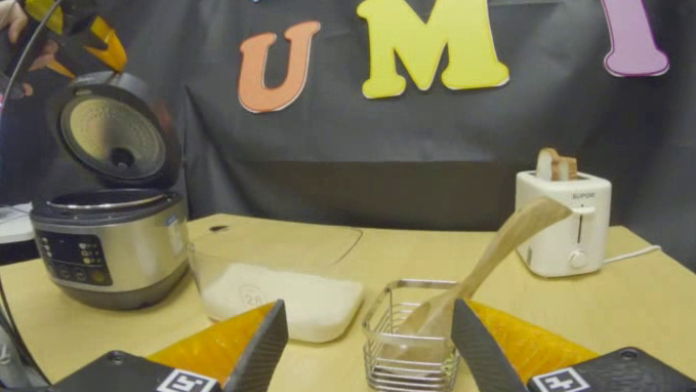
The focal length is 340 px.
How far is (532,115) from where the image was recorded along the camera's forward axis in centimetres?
58.5

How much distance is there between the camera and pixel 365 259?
0.62 meters

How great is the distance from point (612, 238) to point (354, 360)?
0.58 m

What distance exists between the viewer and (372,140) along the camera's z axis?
796 mm

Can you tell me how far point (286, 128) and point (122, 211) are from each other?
62.7 cm

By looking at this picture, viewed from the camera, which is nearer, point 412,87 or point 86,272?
point 86,272

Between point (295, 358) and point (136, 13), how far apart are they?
1472mm

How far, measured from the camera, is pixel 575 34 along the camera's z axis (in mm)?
484

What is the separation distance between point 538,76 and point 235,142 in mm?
883

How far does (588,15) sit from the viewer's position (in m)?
0.45

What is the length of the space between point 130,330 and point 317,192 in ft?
2.12

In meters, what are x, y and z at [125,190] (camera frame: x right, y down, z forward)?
(-0.407, -0.008, 0.517)

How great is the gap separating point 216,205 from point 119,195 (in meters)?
0.68

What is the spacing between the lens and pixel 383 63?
2.488 feet

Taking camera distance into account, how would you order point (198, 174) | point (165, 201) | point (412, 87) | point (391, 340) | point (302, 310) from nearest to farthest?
point (391, 340) → point (302, 310) → point (165, 201) → point (412, 87) → point (198, 174)

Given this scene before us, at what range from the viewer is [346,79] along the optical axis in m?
0.83

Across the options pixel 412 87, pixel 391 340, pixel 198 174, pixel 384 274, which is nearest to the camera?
pixel 391 340

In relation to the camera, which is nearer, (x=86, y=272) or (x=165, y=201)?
(x=86, y=272)

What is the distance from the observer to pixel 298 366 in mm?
296

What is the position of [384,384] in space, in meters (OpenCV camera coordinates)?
(0.029, 0.179, 0.240)

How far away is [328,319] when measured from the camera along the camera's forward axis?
0.34 metres

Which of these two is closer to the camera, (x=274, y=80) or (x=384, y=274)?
(x=384, y=274)

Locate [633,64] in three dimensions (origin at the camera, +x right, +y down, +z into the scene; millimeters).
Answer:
(551, -284, 424)
